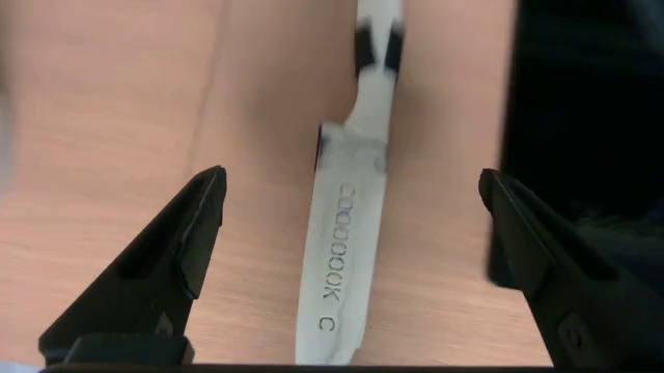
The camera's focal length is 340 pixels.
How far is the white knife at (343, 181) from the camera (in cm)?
20.1
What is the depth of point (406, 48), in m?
0.226
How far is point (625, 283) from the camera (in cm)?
7.5
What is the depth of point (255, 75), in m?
0.221
